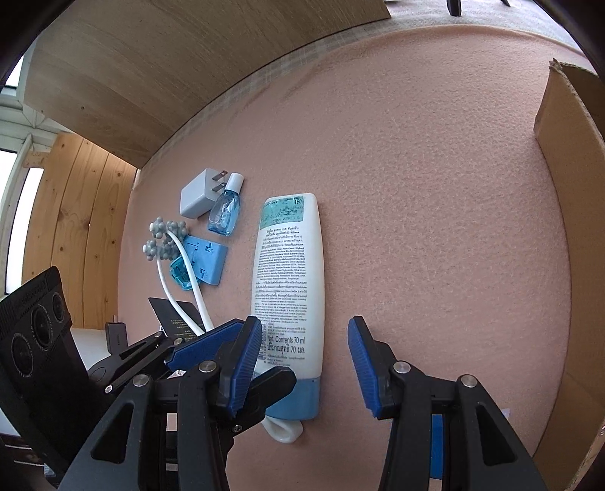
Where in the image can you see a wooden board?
(189, 57)

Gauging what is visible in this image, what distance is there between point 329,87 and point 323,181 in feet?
0.32

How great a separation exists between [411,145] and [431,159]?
0.054 ft

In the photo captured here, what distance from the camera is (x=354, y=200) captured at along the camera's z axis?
14.0 cm

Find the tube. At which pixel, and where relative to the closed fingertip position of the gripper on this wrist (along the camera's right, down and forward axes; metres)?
[289,272], offset (-0.009, -0.031, 0.001)

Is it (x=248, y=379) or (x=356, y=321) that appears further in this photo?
(x=356, y=321)

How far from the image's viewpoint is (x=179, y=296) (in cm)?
23.3

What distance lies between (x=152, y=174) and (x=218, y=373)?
42.0 cm

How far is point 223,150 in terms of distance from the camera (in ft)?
0.73

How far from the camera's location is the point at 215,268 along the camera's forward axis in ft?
0.63

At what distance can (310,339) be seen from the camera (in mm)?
124

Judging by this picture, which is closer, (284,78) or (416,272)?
(416,272)

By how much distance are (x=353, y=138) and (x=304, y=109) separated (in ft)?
0.20

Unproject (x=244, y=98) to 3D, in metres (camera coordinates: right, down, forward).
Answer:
(-0.071, -0.198, 0.223)

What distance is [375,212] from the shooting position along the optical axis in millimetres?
132

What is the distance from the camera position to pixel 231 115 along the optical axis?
0.754ft

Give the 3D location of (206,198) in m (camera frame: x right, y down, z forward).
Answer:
(-0.088, -0.058, 0.192)

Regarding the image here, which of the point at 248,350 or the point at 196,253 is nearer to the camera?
the point at 248,350

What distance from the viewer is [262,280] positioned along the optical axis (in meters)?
0.14
